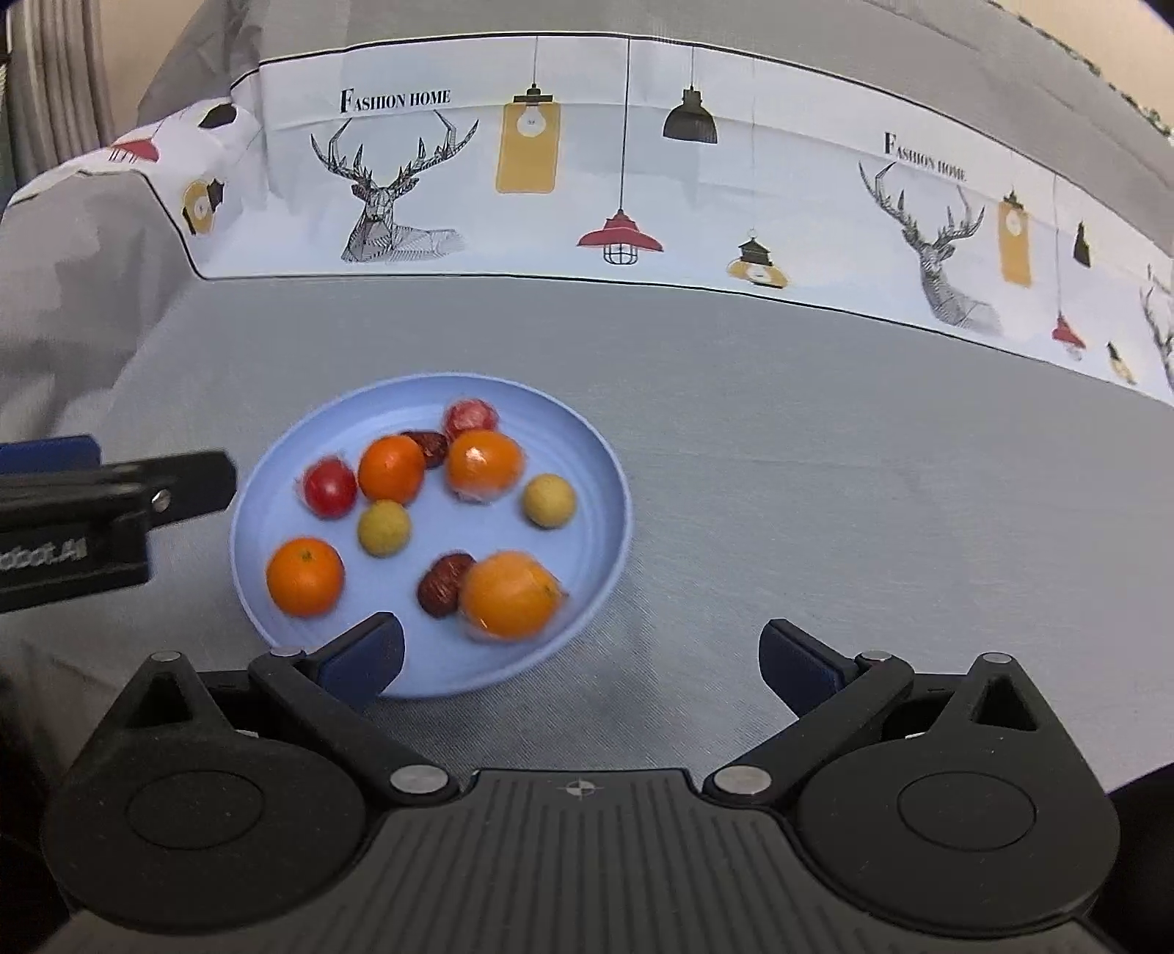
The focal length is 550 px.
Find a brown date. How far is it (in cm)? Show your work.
Position in the image: (441, 584)
Opposite edges: (430, 616), (454, 553)
Apparent span = √((454 − 430)² + (616 − 553)²) = 67 px
Actual span ≈ 3.0 cm
Depth = focal length × actual span ÷ apparent span = 550 × 3.0 ÷ 67 = 24.6 cm
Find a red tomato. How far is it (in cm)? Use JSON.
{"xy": [331, 486], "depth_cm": 25.6}
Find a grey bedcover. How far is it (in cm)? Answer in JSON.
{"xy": [844, 456], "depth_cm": 33.1}
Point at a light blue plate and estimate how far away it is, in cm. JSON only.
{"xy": [617, 507], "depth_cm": 26.7}
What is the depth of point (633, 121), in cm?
47.2
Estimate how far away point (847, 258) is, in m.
0.50
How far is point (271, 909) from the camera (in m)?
0.03
